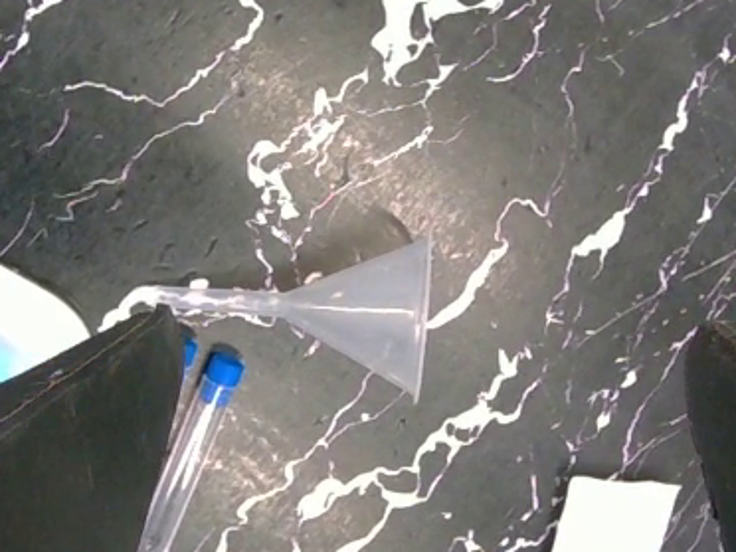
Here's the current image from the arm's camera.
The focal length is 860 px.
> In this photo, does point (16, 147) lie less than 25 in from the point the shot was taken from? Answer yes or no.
Yes
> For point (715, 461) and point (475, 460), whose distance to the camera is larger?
Point (475, 460)
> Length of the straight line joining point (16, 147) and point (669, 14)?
10.4 in
